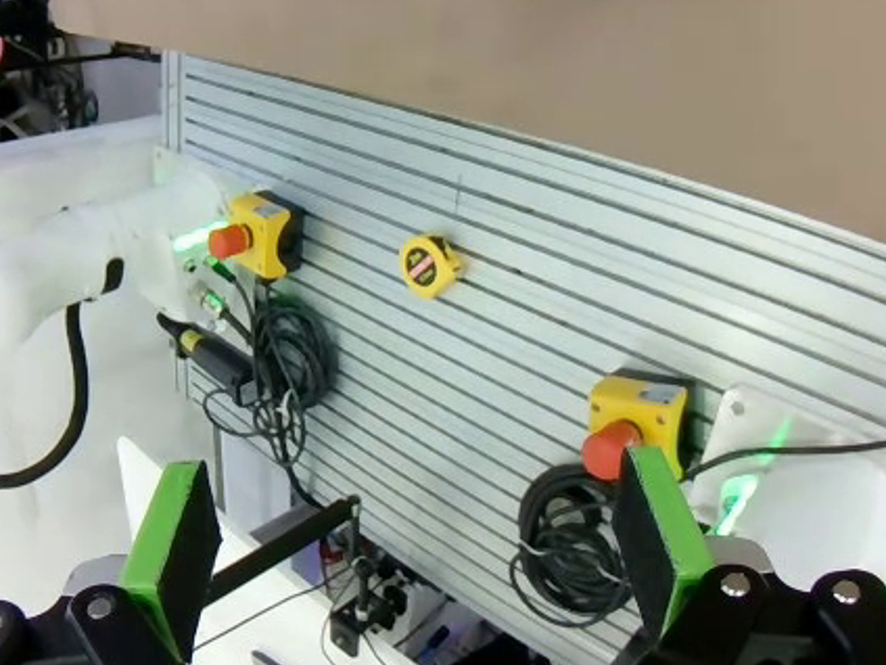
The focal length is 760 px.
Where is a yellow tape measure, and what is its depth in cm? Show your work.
Pixel: (429, 264)
Endpoints: (406, 243), (449, 285)
Span in pixels = √((449 - 406)² + (285 - 243)²) = 60 px
Real span ≈ 6.1 cm
Distance from the camera = focal length × real span / span in pixels = 760 × 6.1 / 60 = 77.3 cm
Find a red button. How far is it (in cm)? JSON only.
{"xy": [228, 239], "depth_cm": 83.1}
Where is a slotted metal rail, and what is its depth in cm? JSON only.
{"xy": [609, 264], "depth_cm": 62.3}
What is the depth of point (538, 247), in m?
0.668
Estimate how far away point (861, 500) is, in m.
0.488
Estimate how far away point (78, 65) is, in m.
3.077
